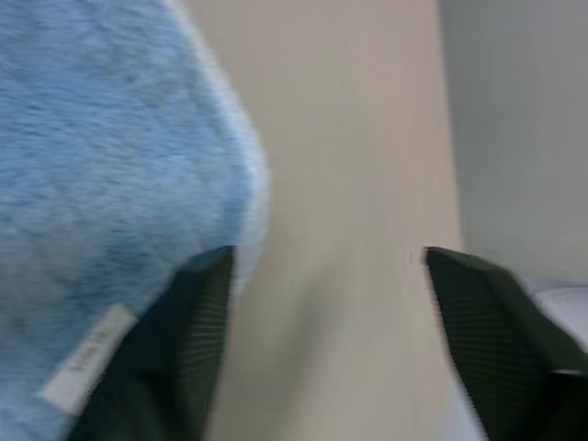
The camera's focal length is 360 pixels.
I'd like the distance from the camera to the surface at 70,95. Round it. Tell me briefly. 0.09 m from the camera.
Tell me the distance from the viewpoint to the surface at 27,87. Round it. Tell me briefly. About 0.08 m.
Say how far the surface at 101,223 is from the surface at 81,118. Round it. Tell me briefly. My estimate is 0.03 m.
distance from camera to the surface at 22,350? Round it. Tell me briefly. Close to 0.08 m.
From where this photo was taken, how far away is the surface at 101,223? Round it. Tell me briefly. 0.09 m.
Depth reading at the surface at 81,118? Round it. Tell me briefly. Around 0.09 m.
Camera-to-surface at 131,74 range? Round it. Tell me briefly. The surface at 131,74 sits about 0.09 m away.
